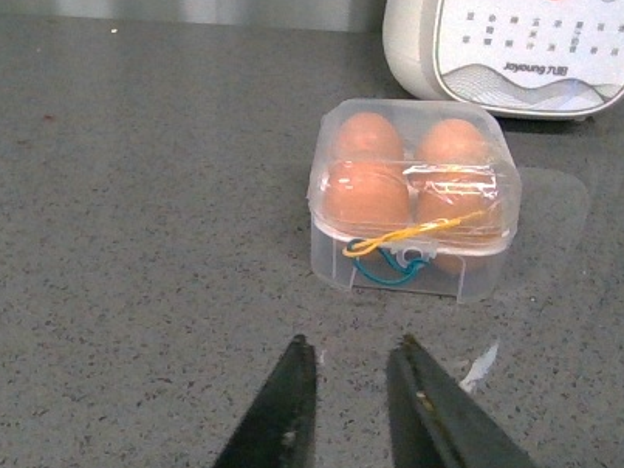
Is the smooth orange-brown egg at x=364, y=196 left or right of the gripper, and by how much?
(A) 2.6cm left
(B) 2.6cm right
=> (B)
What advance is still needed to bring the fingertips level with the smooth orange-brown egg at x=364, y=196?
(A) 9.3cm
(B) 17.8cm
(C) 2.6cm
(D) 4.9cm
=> (B)
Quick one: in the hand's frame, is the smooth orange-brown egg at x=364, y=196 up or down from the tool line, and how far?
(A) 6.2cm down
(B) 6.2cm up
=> (A)
